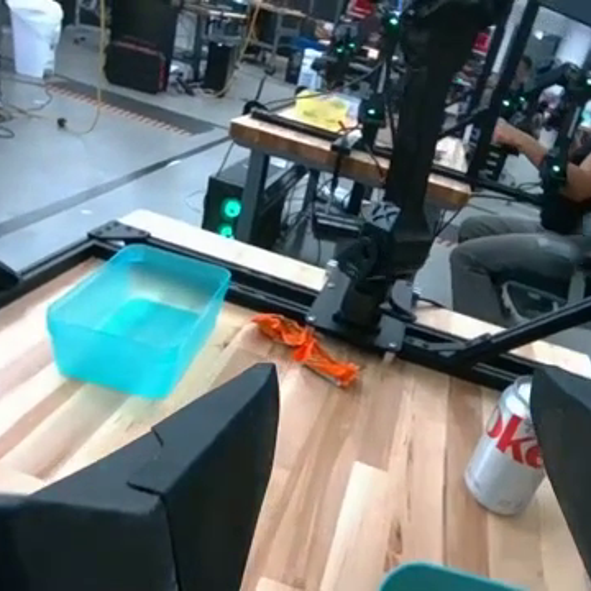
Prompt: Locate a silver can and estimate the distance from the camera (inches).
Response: (x=506, y=452), 18.5 in

